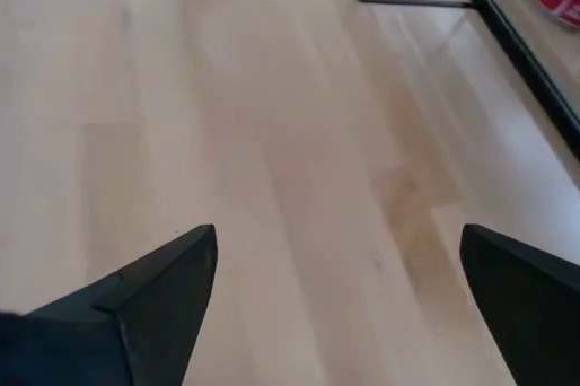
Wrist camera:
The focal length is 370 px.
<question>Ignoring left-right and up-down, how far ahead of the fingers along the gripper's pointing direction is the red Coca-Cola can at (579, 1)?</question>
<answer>18.0cm.</answer>
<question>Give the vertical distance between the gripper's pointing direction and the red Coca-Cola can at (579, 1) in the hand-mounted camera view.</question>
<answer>8.4cm up.</answer>
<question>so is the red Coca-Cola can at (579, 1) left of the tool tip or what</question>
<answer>No.</answer>
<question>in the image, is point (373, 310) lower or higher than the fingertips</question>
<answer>Lower.</answer>
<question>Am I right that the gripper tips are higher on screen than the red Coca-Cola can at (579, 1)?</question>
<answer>No.</answer>
